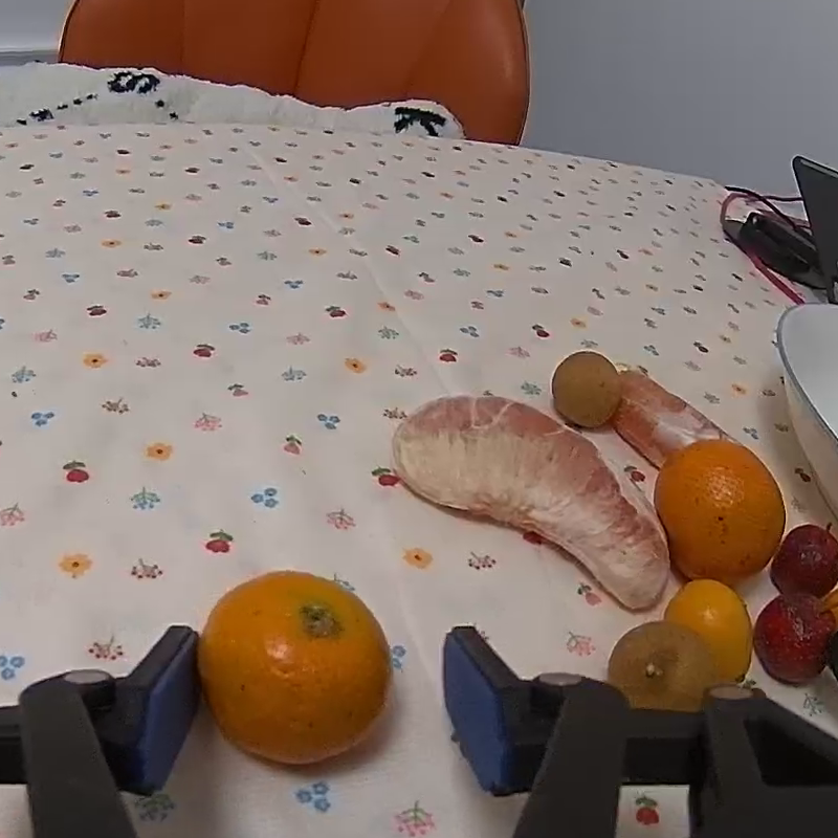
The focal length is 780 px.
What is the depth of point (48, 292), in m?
0.28
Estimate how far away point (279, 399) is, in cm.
24.8
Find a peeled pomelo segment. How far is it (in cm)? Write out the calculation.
Pixel: (500, 461)
Edge pixels: (409, 416), (668, 553)
Span in the image = sqrt((668 - 409)**2 + (553 - 416)**2) = 293 px
Actual span ~ 8.6 cm
Distance = focal length * actual span / span in the image = 780 * 8.6 / 293 = 22.9 cm
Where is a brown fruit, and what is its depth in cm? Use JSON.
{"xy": [662, 664], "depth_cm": 16.4}
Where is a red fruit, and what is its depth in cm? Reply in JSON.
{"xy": [791, 631], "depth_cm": 18.4}
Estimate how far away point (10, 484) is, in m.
0.20
